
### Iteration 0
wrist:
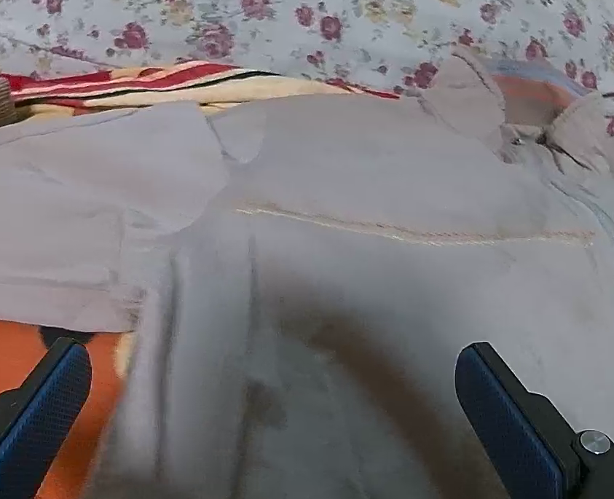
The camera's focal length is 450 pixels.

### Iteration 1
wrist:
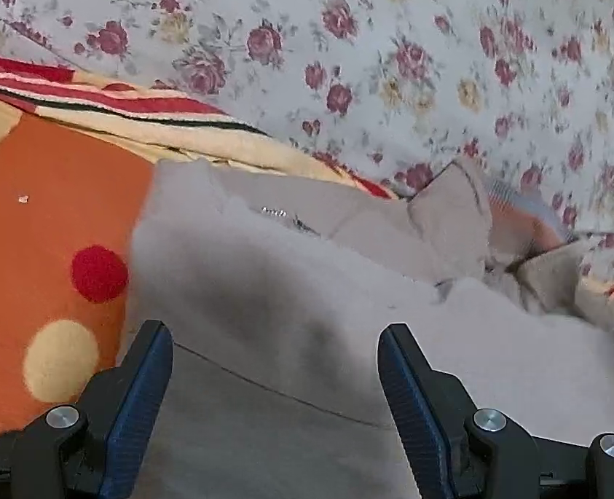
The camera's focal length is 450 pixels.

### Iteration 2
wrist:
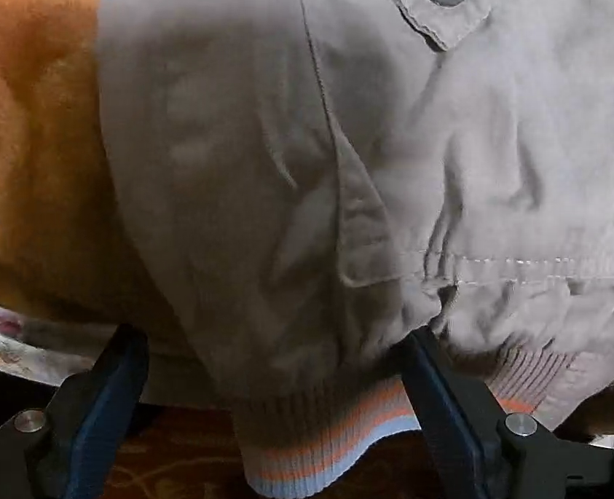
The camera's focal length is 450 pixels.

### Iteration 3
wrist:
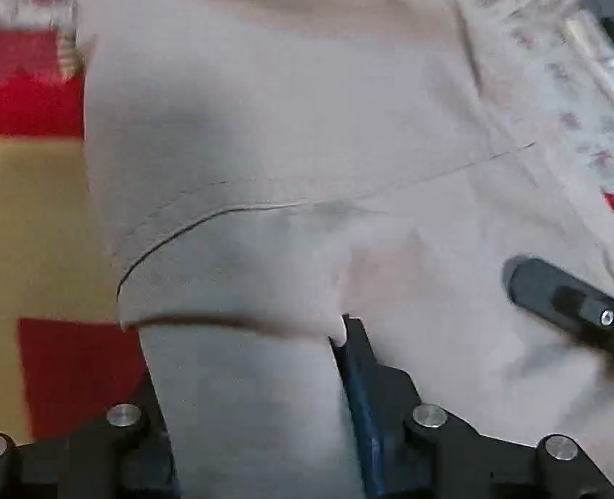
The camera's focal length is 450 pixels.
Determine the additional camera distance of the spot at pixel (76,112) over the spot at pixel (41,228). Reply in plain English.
From the camera, the spot at pixel (76,112) is more distant than the spot at pixel (41,228) by 0.036 m.
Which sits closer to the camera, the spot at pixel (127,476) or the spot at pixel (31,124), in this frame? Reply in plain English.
Of the spot at pixel (127,476) and the spot at pixel (31,124), the shallower in depth is the spot at pixel (127,476).
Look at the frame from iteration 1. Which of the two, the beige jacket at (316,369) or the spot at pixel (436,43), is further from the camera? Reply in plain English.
Looking at the beige jacket at (316,369) and the spot at pixel (436,43), the one further back is the spot at pixel (436,43).
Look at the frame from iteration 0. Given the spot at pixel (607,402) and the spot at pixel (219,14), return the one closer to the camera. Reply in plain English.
Of the two, the spot at pixel (607,402) and the spot at pixel (219,14), the one nearest the camera is the spot at pixel (607,402).
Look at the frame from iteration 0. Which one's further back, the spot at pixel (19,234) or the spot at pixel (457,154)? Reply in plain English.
Looking at the spot at pixel (19,234) and the spot at pixel (457,154), the one further back is the spot at pixel (457,154).
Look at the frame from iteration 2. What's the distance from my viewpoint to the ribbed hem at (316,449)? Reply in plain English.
The ribbed hem at (316,449) appears at a camera distance of 0.109 m.
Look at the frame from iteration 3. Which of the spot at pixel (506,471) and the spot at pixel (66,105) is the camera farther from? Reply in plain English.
Ranking the spot at pixel (506,471) and the spot at pixel (66,105) by depth, the farther comes out as the spot at pixel (66,105).
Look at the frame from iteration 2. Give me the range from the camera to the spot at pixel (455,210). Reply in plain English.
The distance from the camera to the spot at pixel (455,210) comes out to 0.097 m.
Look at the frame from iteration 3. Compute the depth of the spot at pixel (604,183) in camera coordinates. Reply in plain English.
The camera is separated from the spot at pixel (604,183) by 0.363 m.
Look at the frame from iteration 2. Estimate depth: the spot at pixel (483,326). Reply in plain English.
Relative to the camera, the spot at pixel (483,326) sits at a depth of 0.113 m.
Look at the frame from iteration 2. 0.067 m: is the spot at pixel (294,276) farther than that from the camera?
yes
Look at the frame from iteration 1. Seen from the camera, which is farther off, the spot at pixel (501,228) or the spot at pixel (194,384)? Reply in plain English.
In terms of distance to the camera, between the spot at pixel (501,228) and the spot at pixel (194,384) the larger belongs to the spot at pixel (501,228).
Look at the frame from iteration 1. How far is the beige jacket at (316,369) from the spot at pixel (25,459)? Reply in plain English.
The spot at pixel (25,459) lies at a distance from the beige jacket at (316,369) of about 0.123 m.
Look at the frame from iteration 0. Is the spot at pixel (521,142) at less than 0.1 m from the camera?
no
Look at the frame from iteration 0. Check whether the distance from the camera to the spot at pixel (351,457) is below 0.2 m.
yes
